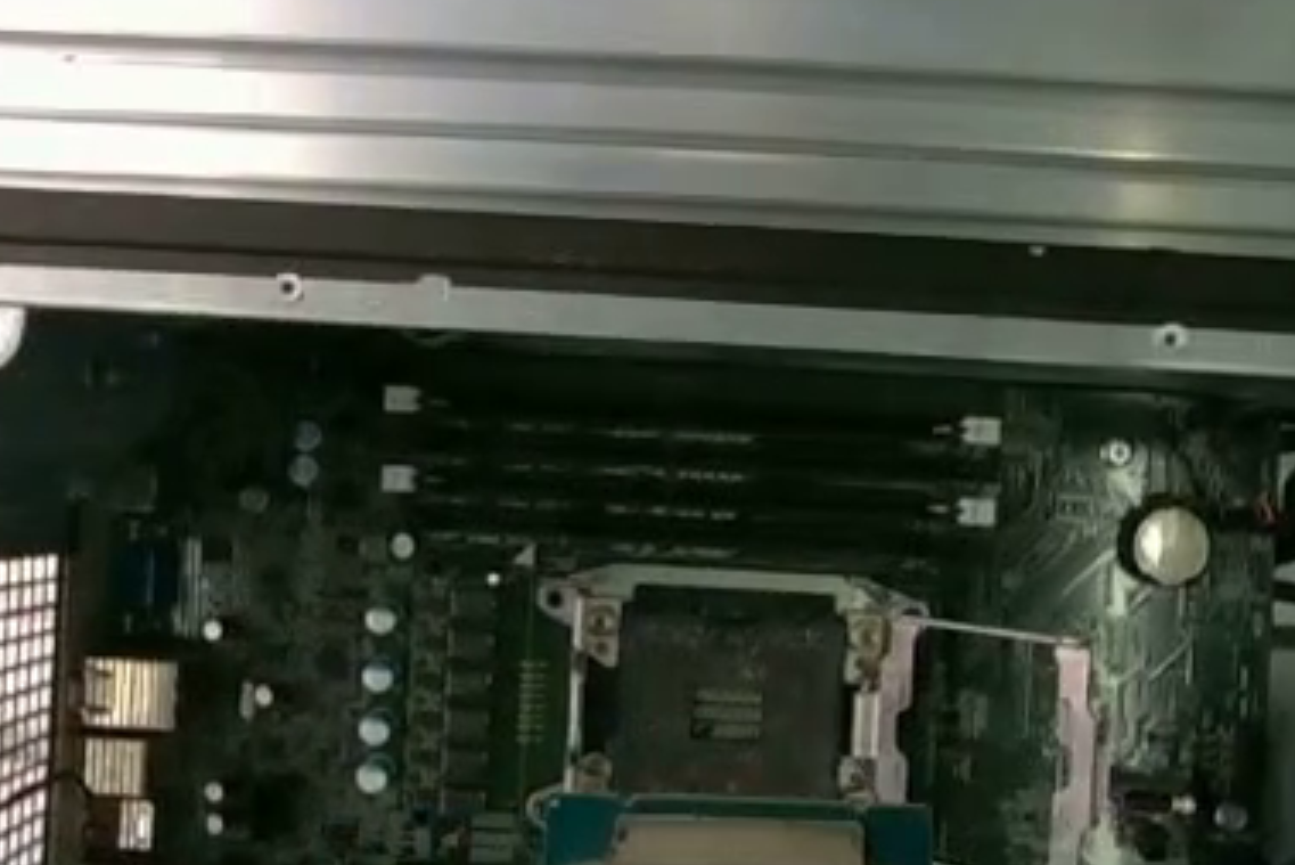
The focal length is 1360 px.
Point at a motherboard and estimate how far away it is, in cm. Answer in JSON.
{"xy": [435, 589], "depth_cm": 35.7}
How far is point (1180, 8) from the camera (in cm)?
38.5
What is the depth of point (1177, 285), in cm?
21.0
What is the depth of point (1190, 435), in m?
0.358
